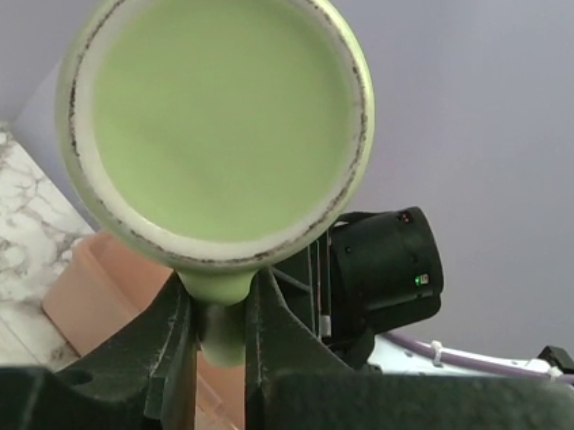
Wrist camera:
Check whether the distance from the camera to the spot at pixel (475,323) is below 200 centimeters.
Yes
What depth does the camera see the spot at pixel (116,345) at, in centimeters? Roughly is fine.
Approximately 9 centimeters
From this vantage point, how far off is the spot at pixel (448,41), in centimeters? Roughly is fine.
Approximately 71 centimeters
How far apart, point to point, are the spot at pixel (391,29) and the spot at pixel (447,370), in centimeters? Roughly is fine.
Approximately 49 centimeters
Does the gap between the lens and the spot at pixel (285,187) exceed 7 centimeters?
Yes
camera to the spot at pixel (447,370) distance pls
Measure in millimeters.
Approximately 400 millimeters
